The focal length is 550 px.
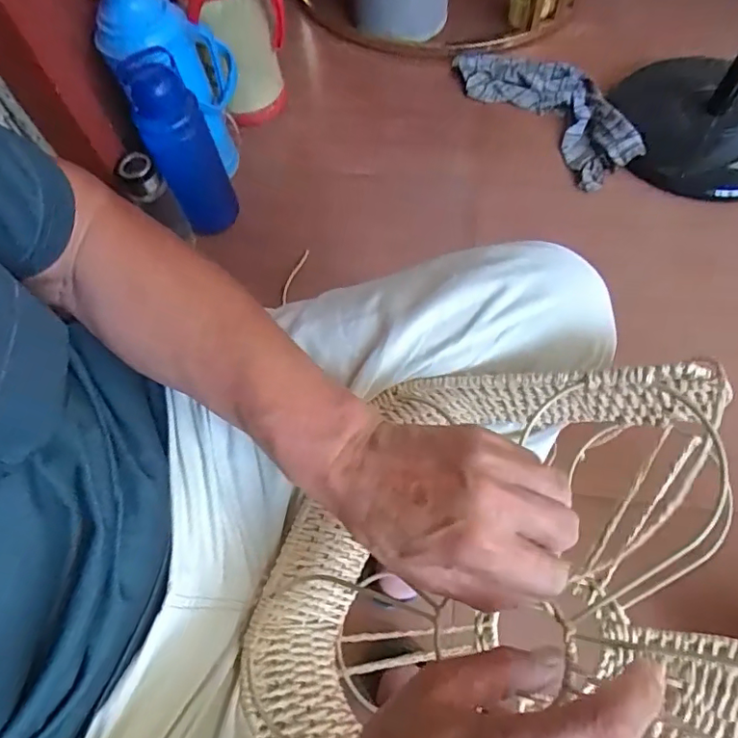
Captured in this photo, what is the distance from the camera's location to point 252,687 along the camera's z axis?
15.17 inches

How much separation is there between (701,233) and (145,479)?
963mm

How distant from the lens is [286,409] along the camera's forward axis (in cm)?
31.7

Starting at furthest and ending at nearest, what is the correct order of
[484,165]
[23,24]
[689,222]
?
[484,165], [689,222], [23,24]

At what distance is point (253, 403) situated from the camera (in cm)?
32.0

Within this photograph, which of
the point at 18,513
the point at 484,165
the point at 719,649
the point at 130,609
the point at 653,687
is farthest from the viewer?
the point at 484,165

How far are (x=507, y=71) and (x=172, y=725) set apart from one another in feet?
4.02

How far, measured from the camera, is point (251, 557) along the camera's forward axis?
1.366 ft

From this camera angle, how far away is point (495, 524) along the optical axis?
0.27 metres

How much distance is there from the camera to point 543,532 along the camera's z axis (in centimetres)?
28.0

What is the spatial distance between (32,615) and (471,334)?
302 millimetres

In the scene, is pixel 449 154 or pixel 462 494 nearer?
pixel 462 494

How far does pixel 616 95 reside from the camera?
113.7 cm

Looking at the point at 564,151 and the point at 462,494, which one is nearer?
the point at 462,494

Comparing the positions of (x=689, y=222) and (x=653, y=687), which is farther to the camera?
(x=689, y=222)

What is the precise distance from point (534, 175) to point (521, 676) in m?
1.02

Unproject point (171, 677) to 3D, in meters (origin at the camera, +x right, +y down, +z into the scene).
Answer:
(-0.127, 0.199, 0.353)

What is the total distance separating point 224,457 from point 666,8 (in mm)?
1344

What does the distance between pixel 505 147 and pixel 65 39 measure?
79.9 centimetres

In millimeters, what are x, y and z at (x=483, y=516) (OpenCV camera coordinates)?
(56, 72, 268)

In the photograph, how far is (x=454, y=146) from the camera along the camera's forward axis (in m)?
1.16

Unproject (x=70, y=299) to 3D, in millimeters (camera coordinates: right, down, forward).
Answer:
(-194, -45, 356)

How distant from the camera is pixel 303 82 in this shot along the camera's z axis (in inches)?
48.35
